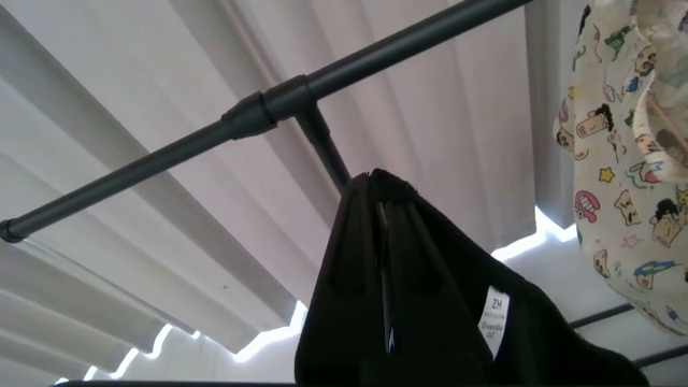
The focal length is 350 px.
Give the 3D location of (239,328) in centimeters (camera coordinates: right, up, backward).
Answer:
(-44.4, -57.9, -150.5)

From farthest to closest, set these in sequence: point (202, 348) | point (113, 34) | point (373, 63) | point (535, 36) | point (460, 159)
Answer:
point (202, 348)
point (460, 159)
point (535, 36)
point (113, 34)
point (373, 63)

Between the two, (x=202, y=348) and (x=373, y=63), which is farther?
(x=202, y=348)

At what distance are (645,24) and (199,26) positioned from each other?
68.2 cm

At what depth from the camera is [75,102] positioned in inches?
28.72

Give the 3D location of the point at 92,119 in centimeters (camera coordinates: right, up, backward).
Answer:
(-55.0, 16.4, -76.7)

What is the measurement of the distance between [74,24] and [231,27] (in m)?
0.275

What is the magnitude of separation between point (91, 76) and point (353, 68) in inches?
26.48

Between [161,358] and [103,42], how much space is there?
140.5 centimetres

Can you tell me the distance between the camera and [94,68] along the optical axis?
0.698m

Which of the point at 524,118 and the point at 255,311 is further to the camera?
the point at 255,311

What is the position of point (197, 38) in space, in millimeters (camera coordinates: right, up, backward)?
(-284, 306, -683)

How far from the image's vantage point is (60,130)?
2.424 feet

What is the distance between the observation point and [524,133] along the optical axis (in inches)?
42.86

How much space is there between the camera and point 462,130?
1.067 m

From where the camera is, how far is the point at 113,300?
4.631 ft

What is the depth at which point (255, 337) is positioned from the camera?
1456 millimetres

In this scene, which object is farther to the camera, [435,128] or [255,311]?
[255,311]

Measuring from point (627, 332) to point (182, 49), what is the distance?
1411mm

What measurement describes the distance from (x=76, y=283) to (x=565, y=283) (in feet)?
5.665

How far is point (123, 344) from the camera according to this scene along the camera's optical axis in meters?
1.657

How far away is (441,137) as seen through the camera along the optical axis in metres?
1.070

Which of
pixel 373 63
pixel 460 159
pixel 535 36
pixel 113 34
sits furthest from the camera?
pixel 460 159
